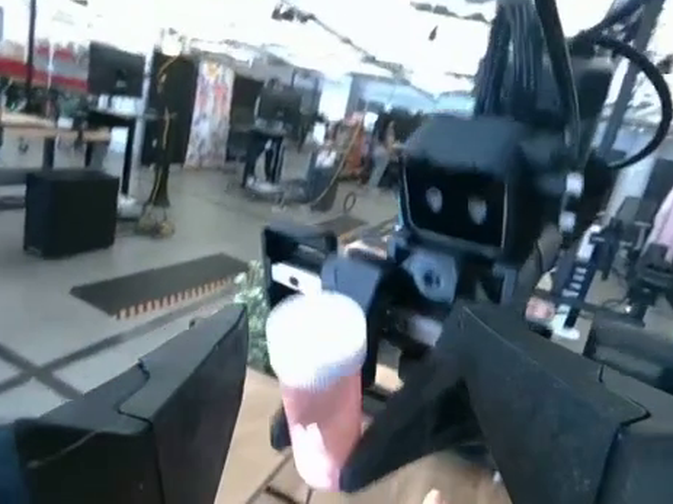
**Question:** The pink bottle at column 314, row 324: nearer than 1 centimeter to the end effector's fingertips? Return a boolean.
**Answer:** false

